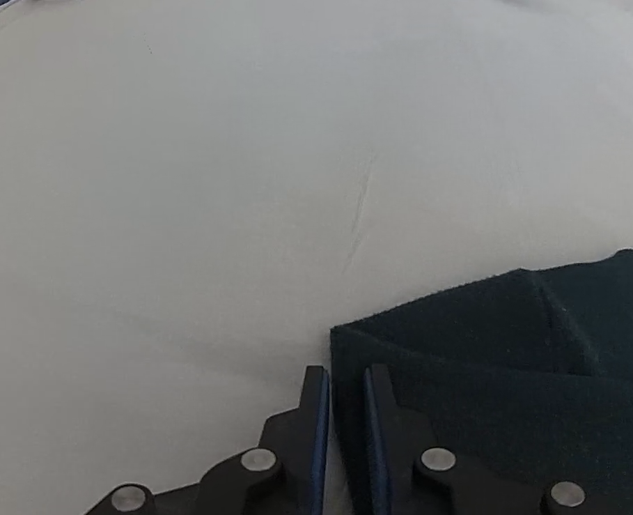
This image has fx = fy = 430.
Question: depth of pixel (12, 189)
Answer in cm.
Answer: 20.0 cm.

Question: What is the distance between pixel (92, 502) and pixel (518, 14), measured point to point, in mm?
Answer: 567 mm.

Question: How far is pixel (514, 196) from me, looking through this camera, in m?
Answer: 0.208 m.

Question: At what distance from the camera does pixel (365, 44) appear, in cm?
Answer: 30.8 cm.

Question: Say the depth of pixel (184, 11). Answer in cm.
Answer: 35.4 cm.

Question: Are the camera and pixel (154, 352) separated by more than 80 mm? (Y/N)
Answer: Y.

